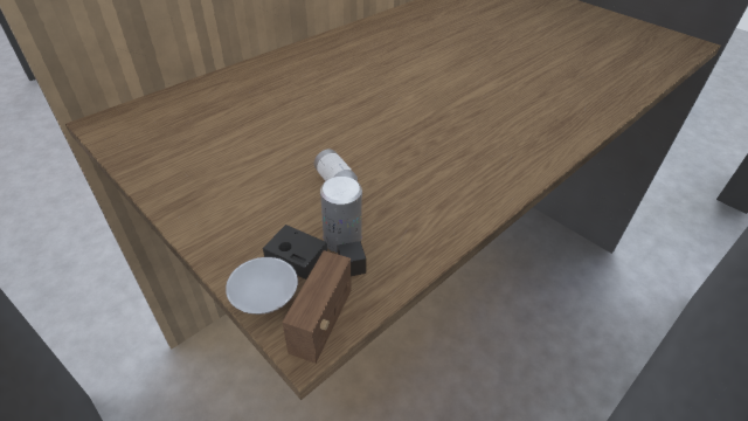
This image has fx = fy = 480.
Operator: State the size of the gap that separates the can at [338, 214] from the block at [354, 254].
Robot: 0.9 cm
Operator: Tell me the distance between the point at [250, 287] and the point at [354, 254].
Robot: 17.2 cm
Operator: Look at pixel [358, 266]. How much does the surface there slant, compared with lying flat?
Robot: 89°
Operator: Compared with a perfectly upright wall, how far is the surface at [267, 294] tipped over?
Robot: 90°
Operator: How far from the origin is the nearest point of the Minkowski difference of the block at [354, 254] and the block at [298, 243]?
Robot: 2.2 cm
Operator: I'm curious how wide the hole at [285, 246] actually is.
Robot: 2.2 cm
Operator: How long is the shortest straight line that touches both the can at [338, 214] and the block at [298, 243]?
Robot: 0.7 cm
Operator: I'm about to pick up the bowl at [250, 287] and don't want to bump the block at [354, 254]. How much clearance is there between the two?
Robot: 7.2 cm
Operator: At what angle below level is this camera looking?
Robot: 43°
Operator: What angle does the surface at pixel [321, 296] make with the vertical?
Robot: 89°
